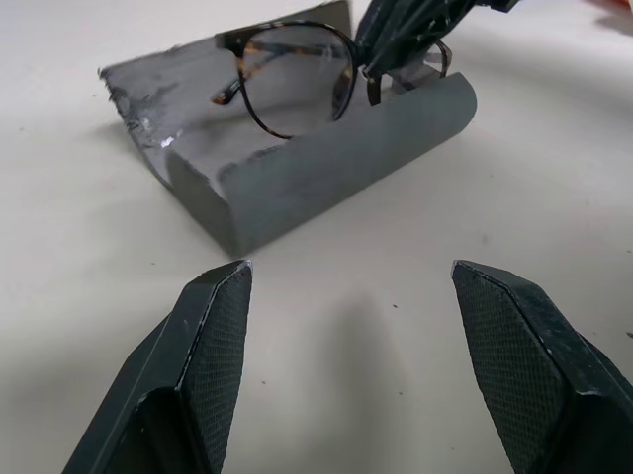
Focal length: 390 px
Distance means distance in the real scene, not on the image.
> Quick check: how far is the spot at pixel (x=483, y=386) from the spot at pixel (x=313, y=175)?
4.1 inches.
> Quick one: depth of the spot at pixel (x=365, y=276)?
6.2 inches.
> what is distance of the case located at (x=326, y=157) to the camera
6.5 inches.
